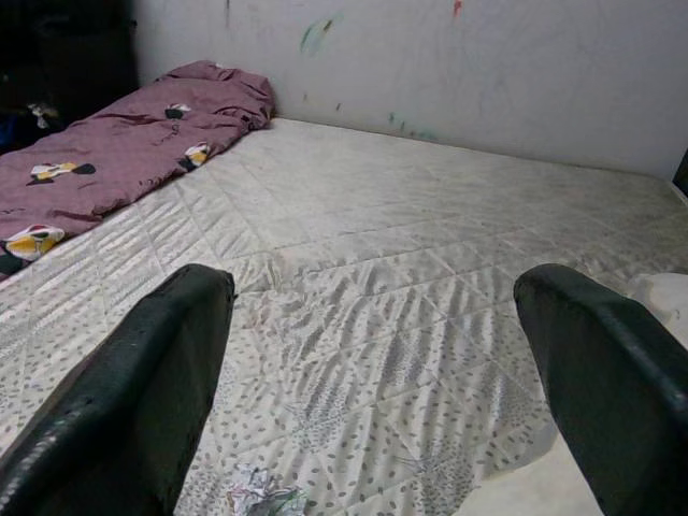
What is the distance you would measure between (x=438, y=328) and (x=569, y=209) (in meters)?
0.57

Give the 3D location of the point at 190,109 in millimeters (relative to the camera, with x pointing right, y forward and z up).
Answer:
(-456, 1299, 439)

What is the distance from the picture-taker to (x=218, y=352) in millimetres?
95

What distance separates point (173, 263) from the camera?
754mm

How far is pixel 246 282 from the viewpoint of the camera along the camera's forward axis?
72.2 centimetres

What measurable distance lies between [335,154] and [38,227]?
724mm

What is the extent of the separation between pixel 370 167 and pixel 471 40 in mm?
465

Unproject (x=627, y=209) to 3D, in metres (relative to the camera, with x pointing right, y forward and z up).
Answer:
(0.669, 1.024, 0.112)

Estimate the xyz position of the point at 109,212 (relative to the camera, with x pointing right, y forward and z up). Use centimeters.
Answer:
(-47.7, 88.7, 9.0)

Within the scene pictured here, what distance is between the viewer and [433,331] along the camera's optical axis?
647 mm

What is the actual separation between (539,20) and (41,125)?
150.5 centimetres

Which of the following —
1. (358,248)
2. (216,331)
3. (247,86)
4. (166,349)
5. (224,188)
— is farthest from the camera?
(247,86)

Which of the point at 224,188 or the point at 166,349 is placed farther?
the point at 224,188

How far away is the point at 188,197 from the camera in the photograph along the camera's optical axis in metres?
0.96

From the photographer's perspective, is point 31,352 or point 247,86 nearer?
point 31,352

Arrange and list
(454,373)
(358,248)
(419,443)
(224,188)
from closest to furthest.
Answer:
(419,443), (454,373), (358,248), (224,188)

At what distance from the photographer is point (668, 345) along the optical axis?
65mm

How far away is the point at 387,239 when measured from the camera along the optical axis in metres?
0.86

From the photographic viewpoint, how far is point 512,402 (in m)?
0.55

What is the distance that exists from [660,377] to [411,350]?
56.7 cm

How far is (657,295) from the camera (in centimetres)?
57.8

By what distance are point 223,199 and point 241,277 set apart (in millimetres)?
294

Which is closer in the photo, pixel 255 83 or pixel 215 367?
pixel 215 367
